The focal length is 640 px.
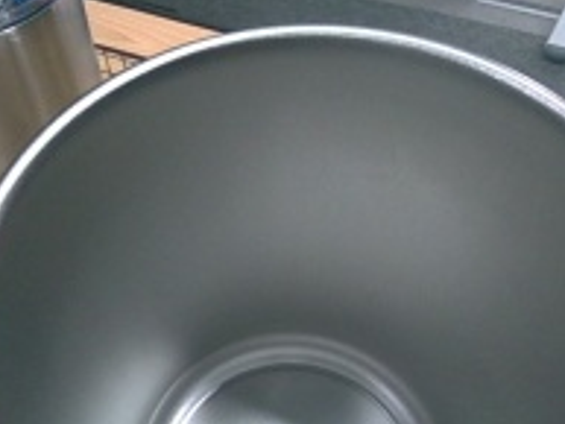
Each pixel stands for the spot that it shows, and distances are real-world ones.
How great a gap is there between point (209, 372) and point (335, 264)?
0.030 metres

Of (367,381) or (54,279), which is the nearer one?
(54,279)

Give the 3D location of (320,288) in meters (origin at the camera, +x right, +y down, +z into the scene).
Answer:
(0.006, 0.013, 0.108)

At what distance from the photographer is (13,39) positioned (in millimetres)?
224

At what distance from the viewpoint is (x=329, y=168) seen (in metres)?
0.097

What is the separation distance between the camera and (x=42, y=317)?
7.9cm

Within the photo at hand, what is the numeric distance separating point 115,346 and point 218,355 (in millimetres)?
23

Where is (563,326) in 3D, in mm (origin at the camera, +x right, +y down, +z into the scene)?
(38, 15, 86)

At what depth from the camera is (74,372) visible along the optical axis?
8.4 centimetres

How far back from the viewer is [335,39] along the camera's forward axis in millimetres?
87

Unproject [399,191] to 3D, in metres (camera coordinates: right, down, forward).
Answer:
(0.018, -0.003, 0.097)

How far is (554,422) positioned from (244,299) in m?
0.050

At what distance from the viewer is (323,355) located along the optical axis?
4.49 inches

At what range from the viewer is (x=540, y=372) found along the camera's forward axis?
0.089 meters

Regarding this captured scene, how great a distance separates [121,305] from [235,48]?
40mm

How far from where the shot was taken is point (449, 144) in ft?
0.299

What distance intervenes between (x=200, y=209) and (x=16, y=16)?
0.165m

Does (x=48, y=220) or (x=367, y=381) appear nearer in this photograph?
(x=48, y=220)

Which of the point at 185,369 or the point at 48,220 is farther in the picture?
the point at 185,369

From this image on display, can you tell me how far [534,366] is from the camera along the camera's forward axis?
0.089 meters
